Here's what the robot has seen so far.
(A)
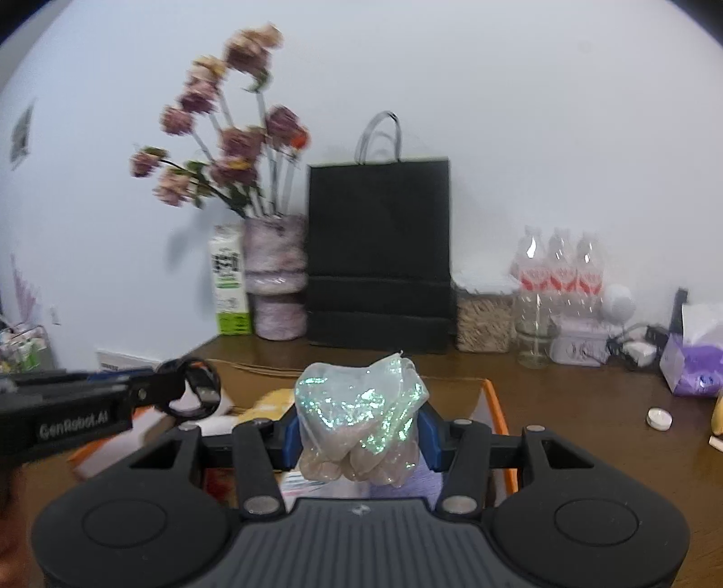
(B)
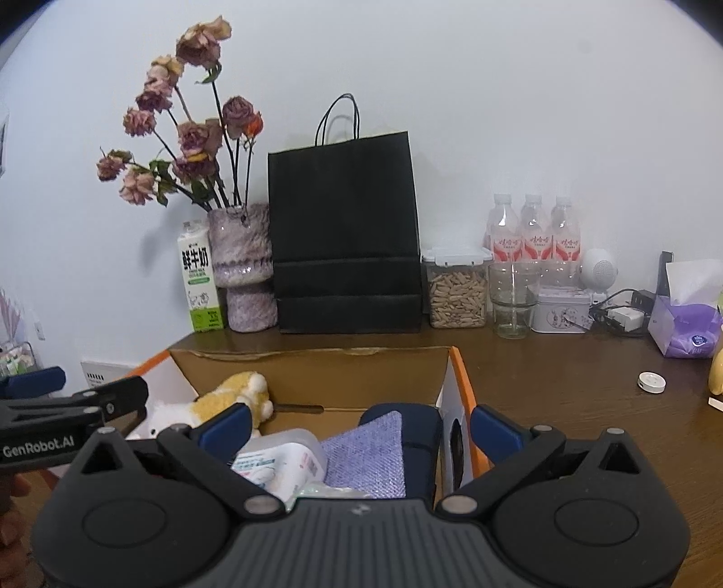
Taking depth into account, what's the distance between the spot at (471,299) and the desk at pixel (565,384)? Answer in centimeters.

22.7 centimetres

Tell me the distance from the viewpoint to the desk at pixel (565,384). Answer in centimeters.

34.4 centimetres

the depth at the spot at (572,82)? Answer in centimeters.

43.7 centimetres

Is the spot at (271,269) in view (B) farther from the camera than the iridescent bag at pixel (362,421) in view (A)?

yes

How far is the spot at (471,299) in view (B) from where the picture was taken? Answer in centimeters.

53.0 centimetres

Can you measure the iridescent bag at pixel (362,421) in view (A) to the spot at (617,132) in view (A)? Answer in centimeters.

75.5 centimetres

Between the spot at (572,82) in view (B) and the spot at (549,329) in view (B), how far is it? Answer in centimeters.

51.1 centimetres

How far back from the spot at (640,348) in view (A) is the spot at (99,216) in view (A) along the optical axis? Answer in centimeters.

35.8 centimetres

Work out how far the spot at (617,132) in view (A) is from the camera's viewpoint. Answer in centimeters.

45.0 centimetres

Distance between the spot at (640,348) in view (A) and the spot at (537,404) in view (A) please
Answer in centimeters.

30.6 centimetres

